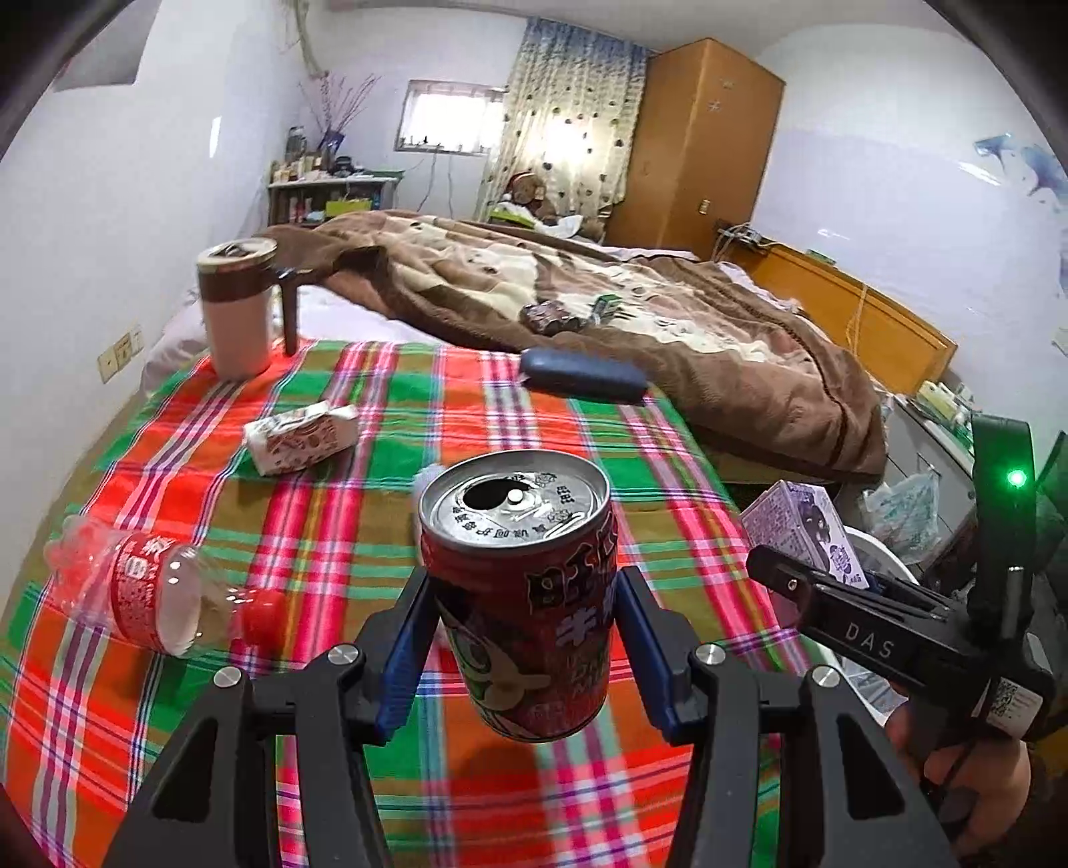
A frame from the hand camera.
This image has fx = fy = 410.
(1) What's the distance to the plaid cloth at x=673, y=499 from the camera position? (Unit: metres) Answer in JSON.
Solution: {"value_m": 0.324}
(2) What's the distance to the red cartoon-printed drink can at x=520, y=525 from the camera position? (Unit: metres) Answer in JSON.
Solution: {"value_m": 0.097}
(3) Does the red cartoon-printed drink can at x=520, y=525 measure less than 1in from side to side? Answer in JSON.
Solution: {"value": false}
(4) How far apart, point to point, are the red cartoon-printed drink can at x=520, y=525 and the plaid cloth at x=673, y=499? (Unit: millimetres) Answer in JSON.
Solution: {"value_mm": 257}
